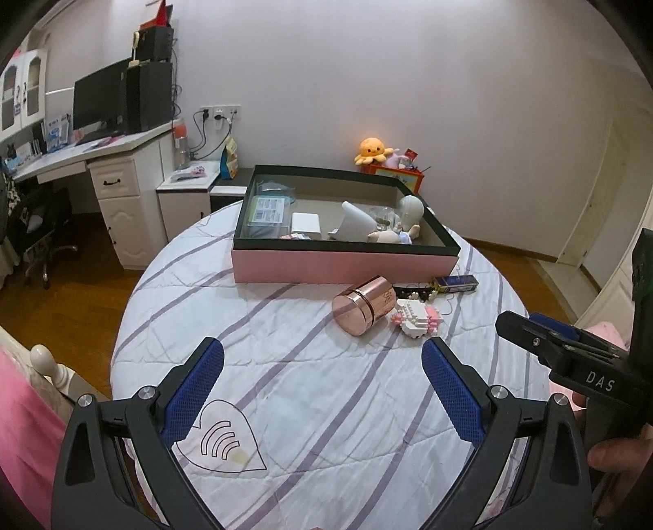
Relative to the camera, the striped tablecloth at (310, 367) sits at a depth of 211mm.
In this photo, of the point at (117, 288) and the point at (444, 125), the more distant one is the point at (444, 125).
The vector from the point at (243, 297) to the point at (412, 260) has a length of 201mm.
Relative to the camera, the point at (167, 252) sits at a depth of 296mm.
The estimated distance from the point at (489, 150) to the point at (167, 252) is 1934mm.
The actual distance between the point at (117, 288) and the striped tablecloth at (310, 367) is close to 1397mm.
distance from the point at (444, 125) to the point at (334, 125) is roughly 708mm
